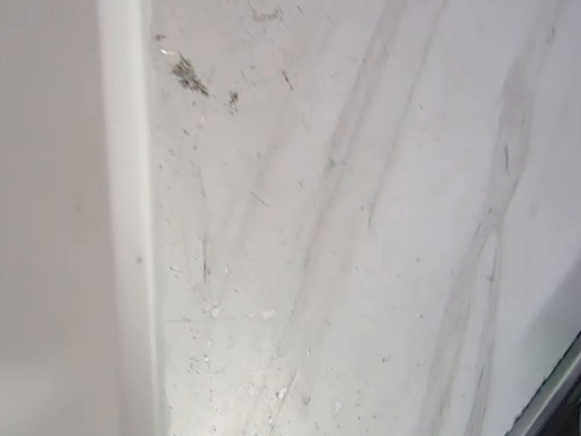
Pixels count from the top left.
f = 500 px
larger camera distance the spot at pixel (381, 115) or the spot at pixel (221, 121)	The spot at pixel (381, 115)
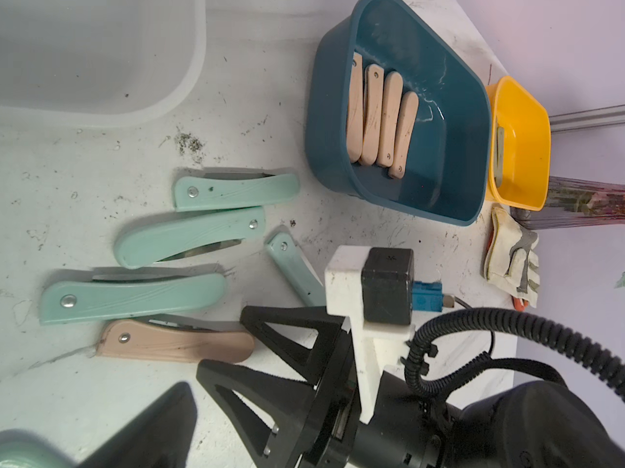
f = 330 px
larger camera distance the spot at pixel (291, 111) or the spot at pixel (68, 349)	The spot at pixel (291, 111)
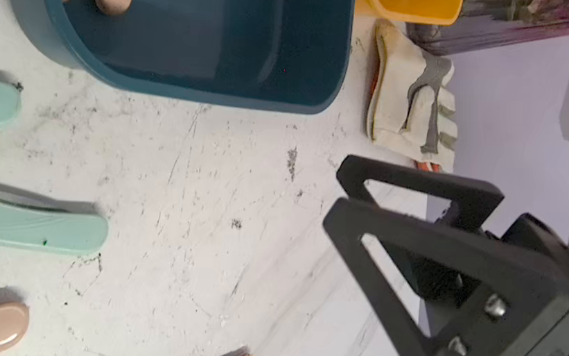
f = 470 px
larger camera distance the spot at pixel (100, 38) or the spot at pixel (260, 48)	The spot at pixel (260, 48)
